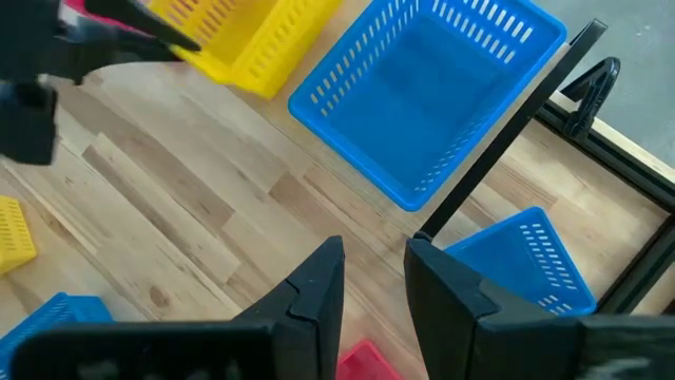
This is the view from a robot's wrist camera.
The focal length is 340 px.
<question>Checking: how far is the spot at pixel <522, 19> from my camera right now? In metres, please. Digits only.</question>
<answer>0.23</answer>
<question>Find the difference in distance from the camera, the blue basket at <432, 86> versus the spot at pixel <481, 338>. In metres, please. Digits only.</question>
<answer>0.22</answer>
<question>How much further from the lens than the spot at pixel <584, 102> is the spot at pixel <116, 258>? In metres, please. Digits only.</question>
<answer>0.08</answer>
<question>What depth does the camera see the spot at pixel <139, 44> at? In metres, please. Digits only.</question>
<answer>0.23</answer>
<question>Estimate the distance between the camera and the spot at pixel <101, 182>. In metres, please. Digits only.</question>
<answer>0.47</answer>
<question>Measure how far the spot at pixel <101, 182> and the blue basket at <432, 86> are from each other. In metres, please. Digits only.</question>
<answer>0.46</answer>
